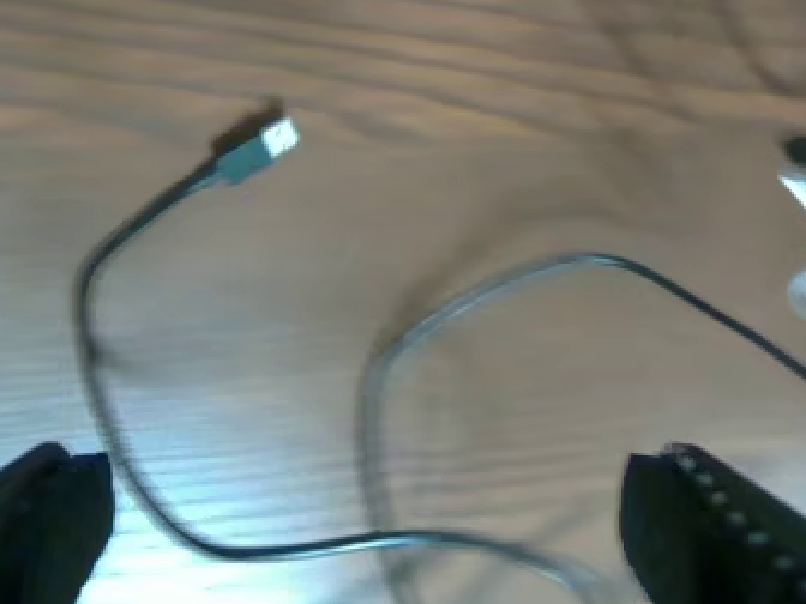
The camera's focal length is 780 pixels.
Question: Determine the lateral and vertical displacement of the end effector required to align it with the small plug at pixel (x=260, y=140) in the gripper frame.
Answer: Left 4.6cm; down 4.2cm

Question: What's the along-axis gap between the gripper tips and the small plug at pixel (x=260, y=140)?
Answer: About 23.1cm

